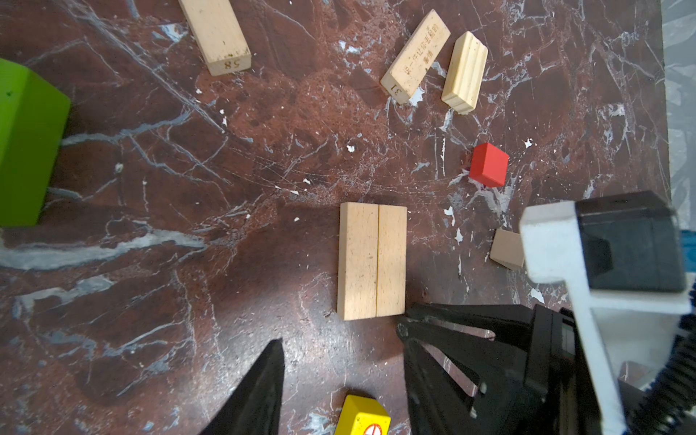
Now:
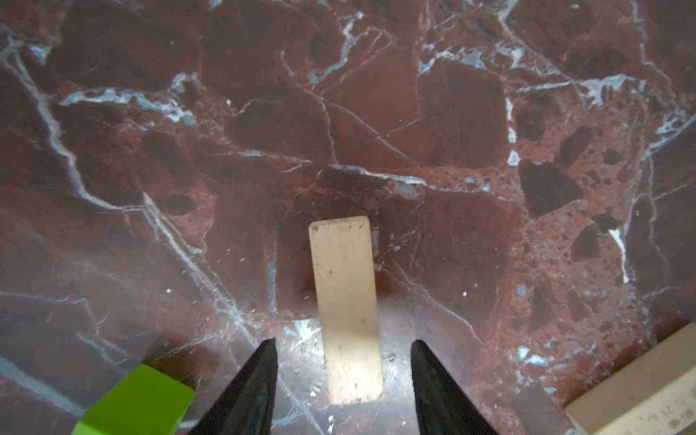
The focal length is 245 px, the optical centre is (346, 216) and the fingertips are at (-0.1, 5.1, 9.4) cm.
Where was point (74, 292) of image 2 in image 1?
out of view
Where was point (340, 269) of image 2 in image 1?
out of view
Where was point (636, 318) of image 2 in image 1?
[395, 19]
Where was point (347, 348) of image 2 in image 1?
[208, 13]
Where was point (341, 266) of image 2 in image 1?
out of view
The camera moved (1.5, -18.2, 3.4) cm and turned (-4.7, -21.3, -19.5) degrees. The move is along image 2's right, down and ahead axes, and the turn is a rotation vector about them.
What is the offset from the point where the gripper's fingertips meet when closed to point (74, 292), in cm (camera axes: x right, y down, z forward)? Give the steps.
In image 1: out of view, so can't triangulate
Depth ≈ 11.3 cm
Right of the camera ≈ -12.6 cm
Down from the camera ≈ 3.3 cm
Offset = (right, down, depth) - fingertips = (-12.6, 3.3, 11.3) - (-0.1, 5.1, 9.4) = (-12.5, -1.8, 1.9) cm
Is that point where the fingertips would close? no
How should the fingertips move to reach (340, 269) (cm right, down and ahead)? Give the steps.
In image 1: out of view, so can't triangulate
Depth ≈ 10.1 cm
Right of the camera ≈ -0.2 cm
Down from the camera ≈ 2.0 cm
Offset = (right, down, depth) - fingertips = (-0.2, 2.0, 10.1) - (-0.1, 5.1, 9.4) = (-0.1, -3.1, 0.7) cm
Is that point where the fingertips would close? no
